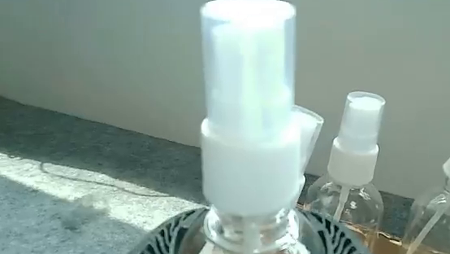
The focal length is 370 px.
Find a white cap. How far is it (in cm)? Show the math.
Pixel: (354, 151)
Edges: (347, 184), (368, 93)
Apparent size = √((368 − 347)² + (184 − 93)²) = 93 px
Actual size ≈ 4.4 cm
Depth = focal length × actual size / apparent size = 370 × 4.4 / 93 = 17.5 cm
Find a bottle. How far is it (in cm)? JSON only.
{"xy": [443, 211], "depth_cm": 18.3}
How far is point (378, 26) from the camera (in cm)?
31.9
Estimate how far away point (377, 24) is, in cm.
31.9
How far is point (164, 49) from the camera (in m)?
0.411
